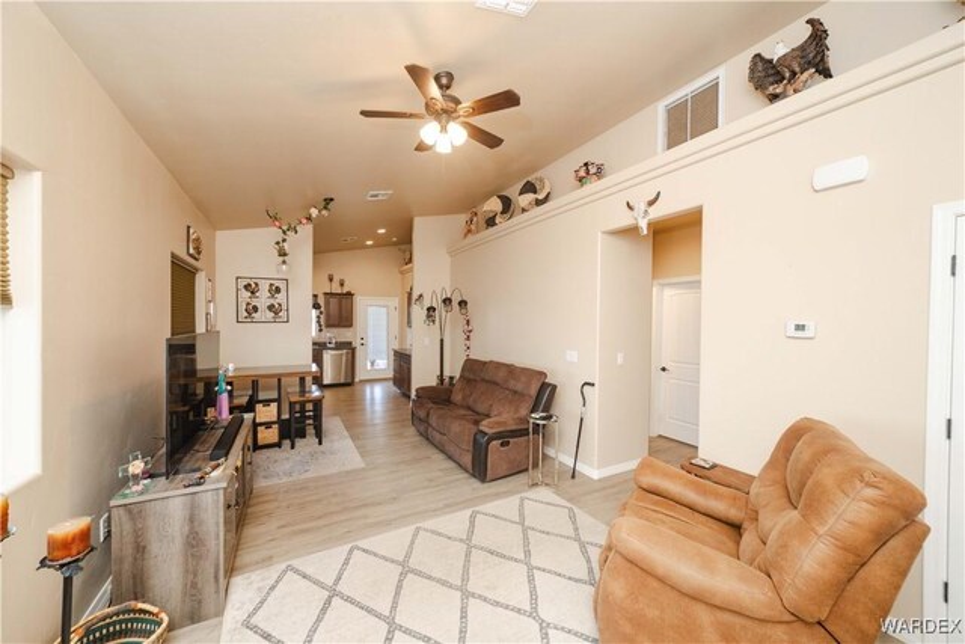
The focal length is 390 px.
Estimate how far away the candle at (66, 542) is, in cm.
130.7
